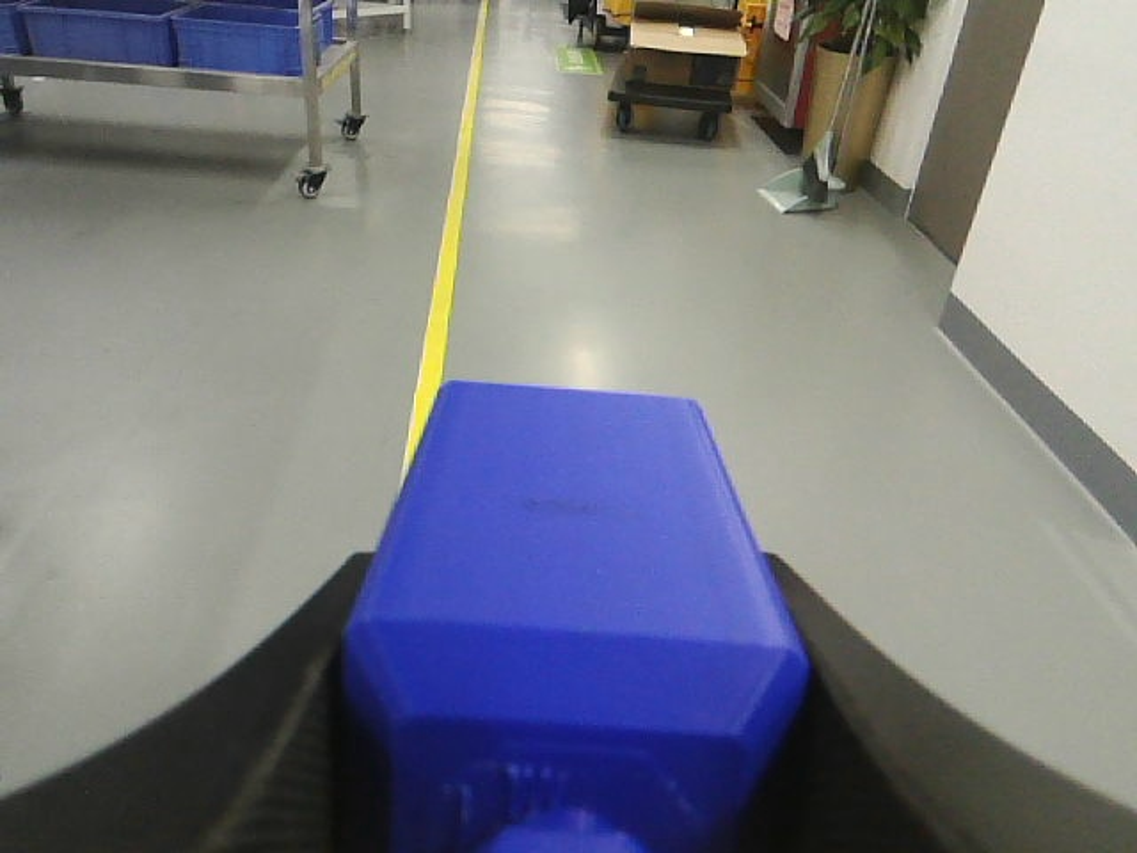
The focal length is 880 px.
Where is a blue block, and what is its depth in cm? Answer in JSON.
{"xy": [571, 644], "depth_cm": 9.0}
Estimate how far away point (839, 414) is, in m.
2.143
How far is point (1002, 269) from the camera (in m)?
2.277
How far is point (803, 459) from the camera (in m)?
1.965
